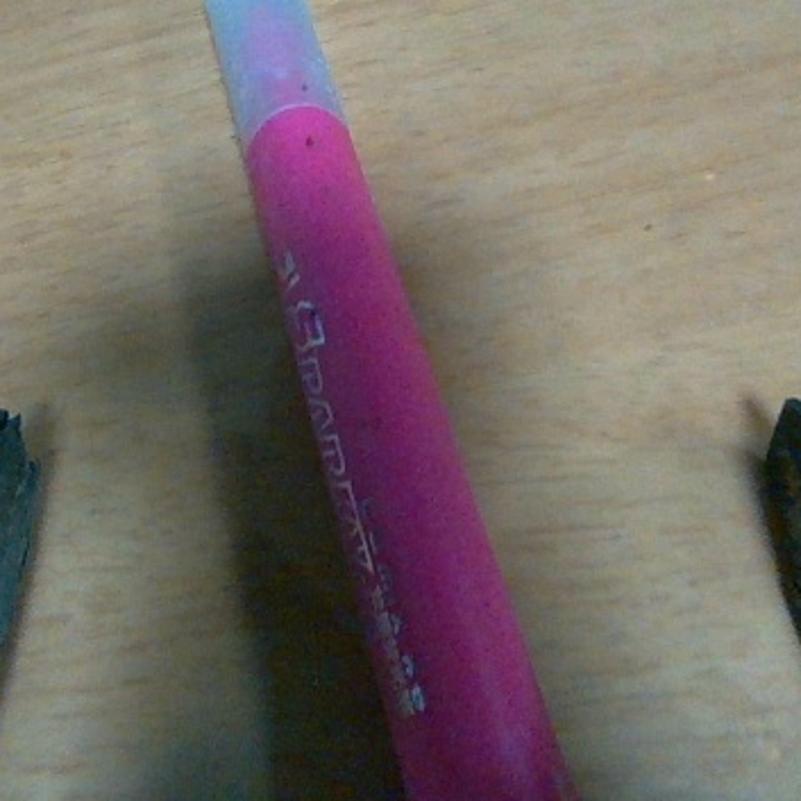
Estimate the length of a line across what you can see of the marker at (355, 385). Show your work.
Actual size ~ 1.3 cm
Endpoints: (308, 401), (429, 361)
Size in pixels = sqrt((429 - 308)**2 + (401 - 361)**2) = 127 px
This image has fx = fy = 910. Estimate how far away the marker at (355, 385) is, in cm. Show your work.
Distance from the camera = focal length * actual size / size in pixels = 910 * 1.3 / 127 = 9.3 cm
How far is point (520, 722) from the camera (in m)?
0.077
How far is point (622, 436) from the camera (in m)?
0.104
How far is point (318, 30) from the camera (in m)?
0.143
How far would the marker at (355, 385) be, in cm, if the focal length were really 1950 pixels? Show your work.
Distance from the camera = focal length * actual size / size in pixels = 1950 * 1.3 / 127 = 20.0 cm
